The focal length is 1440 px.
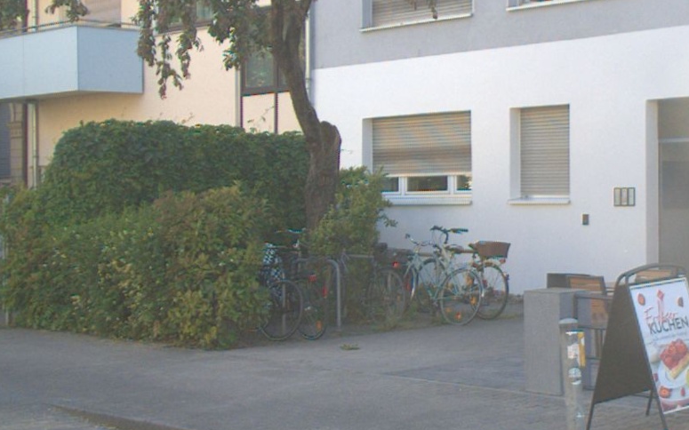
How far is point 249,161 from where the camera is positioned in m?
19.9

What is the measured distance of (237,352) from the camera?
615 inches

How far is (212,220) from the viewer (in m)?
15.8

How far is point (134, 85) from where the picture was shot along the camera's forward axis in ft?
97.4

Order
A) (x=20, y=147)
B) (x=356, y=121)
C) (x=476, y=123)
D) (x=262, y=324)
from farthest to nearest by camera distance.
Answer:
(x=20, y=147)
(x=356, y=121)
(x=476, y=123)
(x=262, y=324)

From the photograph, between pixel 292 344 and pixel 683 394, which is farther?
pixel 292 344

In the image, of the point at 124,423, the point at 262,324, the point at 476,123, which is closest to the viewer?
the point at 124,423

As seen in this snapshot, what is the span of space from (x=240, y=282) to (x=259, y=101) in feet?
38.3

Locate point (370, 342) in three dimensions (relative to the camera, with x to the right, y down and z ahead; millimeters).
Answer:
(292, 1357, 16086)

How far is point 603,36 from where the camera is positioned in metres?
20.5

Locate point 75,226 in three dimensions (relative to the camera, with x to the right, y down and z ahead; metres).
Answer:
(-3.25, 0.14, 18.05)

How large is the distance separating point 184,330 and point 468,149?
8.24 meters

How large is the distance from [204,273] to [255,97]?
38.6 feet

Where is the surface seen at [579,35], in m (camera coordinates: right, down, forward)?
(3.45, -2.53, 20.90)

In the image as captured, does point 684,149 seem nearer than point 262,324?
No

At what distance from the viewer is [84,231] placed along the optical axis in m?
17.5

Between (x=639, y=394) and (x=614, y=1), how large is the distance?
1108cm

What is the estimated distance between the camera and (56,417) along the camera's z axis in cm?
1201

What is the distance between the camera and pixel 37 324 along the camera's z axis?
18389 millimetres

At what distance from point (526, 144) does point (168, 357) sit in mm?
8564

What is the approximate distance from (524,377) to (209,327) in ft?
13.9

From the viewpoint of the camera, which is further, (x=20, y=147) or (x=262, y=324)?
(x=20, y=147)

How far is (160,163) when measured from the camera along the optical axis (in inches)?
742
